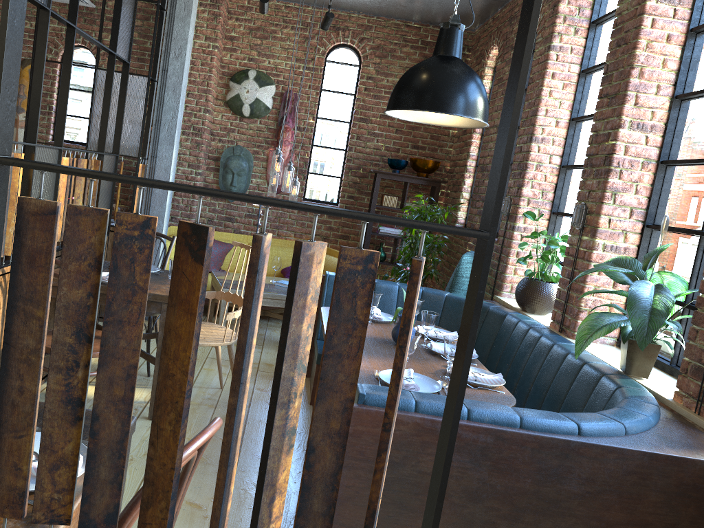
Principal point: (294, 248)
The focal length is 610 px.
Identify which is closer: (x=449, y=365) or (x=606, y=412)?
(x=606, y=412)

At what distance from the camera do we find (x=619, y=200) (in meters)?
3.25

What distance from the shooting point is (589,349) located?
3.15 metres

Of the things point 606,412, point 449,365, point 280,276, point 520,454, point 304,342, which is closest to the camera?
point 304,342

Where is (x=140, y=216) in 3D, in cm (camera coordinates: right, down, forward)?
(-23, -5, 89)

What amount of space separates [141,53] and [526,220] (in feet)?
14.6

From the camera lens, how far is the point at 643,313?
2456 mm

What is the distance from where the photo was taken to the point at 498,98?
17.6 ft

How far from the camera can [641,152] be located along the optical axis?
322 cm

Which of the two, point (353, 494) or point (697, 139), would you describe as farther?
point (697, 139)

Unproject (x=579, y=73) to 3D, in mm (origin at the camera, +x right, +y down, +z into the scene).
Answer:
(2044, -1255, 4356)

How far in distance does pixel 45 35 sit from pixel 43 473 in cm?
263

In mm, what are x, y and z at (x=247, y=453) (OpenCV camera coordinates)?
(-243, 1078, 3185)

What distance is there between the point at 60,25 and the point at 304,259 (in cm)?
674

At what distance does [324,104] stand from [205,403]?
13.4ft

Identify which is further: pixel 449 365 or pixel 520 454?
pixel 449 365

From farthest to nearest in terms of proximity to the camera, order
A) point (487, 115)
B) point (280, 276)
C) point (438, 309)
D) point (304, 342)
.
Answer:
point (280, 276), point (438, 309), point (487, 115), point (304, 342)

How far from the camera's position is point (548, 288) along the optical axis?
12.9ft

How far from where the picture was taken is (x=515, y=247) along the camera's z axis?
450 cm

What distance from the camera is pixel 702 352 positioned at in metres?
2.31

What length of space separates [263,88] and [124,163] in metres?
1.76

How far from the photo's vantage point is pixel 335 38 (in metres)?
6.60

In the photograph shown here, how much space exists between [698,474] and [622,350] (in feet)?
2.97
